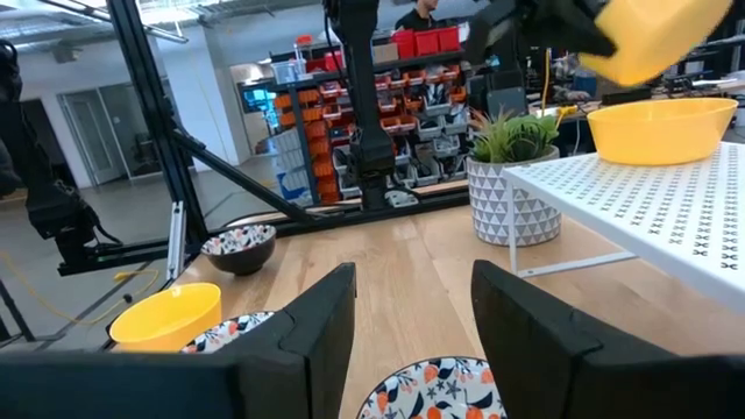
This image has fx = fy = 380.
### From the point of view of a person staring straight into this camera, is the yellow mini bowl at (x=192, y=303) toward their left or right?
Right.

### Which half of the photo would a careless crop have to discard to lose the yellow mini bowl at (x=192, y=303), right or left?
Left.

